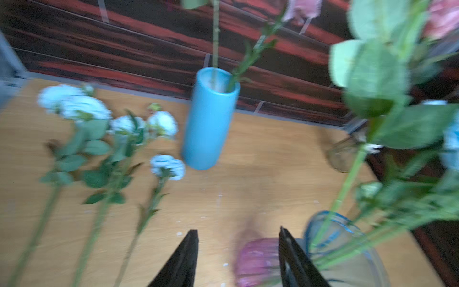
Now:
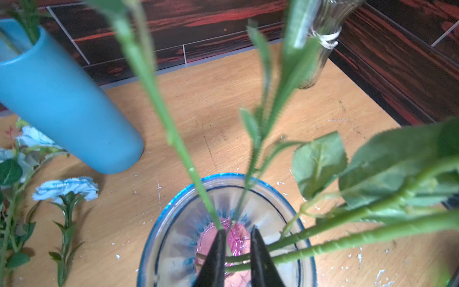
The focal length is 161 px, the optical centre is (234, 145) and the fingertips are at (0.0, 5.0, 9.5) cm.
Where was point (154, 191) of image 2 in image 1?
[215, 195]
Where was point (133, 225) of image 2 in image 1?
[194, 214]
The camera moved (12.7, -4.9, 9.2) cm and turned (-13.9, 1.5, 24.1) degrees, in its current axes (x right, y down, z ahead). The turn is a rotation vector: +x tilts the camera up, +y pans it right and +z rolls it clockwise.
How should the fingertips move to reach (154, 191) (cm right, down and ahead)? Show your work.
In image 1: (215, 195)
Lens distortion: small
Without the rotation = (215, 195) rotated by (13.9, -1.5, -24.1) degrees = (225, 160)
Parallax in x = 225 − 154 = 71 px
Pixels from centre = 225 − 234 = -9 px
Depth = (focal length × move right − pixels from centre × move ahead) / parallax = (161 × 12.7 − (-9) × 9.2) / 71 = (2044.7 − (-82.8)) / 71 = 2127.5 / 71 = 30.0 cm
Right of the camera ≈ -15.2 cm
Down from the camera ≈ 8.0 cm
Offset = (right, down, depth) − fingertips = (-15.2, 8.0, 30.0) − (0.0, 5.0, 9.5) = (-15.2, 3.0, 20.5) cm
Would closing now pinch that exact spot? no
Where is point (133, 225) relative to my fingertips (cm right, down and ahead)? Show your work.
In image 1: (194, 214)
Lens distortion: small
Without the rotation = (194, 214) rotated by (13.9, -1.5, -24.1) degrees = (215, 183)
Parallax in x = 215 − 133 = 82 px
Pixels from centre = 215 − 234 = -19 px
Depth = (focal length × move right − pixels from centre × move ahead) / parallax = (161 × 12.7 − (-19) × 9.2) / 82 = (2044.7 − (-174.8)) / 82 = 2219.5 / 82 = 27.1 cm
Right of the camera ≈ -17.3 cm
Down from the camera ≈ 12.7 cm
Offset = (right, down, depth) − fingertips = (-17.3, 12.7, 27.1) − (0.0, 5.0, 9.5) = (-17.3, 7.7, 17.6) cm
Would closing now pinch that exact spot? no
